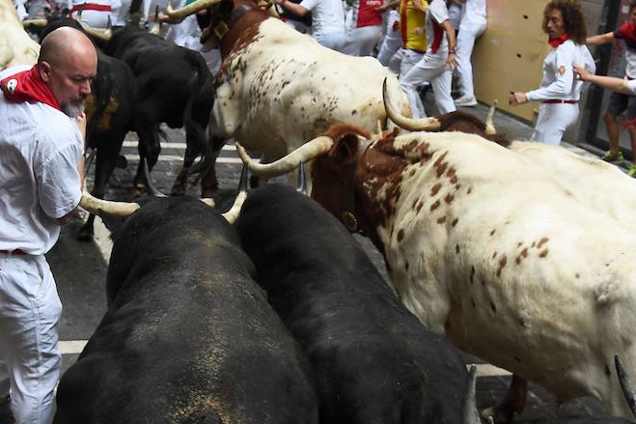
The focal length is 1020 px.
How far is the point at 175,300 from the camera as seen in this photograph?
3866 mm

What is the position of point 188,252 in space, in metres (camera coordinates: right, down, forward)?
(-0.54, 0.17, 4.28)

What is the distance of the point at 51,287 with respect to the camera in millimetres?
4751

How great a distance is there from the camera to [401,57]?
565 inches

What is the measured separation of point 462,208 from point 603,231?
0.85 metres

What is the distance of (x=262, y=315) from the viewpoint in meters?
3.99

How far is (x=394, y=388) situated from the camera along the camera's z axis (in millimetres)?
3869

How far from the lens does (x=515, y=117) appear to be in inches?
619

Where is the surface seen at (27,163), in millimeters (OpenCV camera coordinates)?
(-1258, -209, 4443)

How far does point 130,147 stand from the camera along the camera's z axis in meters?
11.6

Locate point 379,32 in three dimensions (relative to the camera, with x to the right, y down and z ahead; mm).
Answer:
(940, -2729, 15503)

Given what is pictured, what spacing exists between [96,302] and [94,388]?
3.93m

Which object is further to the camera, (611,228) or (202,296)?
(611,228)

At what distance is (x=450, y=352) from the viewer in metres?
4.25

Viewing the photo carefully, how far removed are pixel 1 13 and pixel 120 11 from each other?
7.18 m

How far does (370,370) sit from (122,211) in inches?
64.6

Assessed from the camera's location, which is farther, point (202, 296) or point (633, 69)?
point (633, 69)

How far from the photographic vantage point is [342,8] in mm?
14542

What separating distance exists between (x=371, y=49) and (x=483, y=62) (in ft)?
6.36

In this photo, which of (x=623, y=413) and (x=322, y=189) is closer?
(x=623, y=413)

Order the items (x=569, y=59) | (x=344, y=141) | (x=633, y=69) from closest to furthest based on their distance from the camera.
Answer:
(x=344, y=141), (x=569, y=59), (x=633, y=69)

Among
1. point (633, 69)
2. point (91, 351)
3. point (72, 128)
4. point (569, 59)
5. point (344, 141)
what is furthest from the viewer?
point (633, 69)

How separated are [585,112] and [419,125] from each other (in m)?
8.01
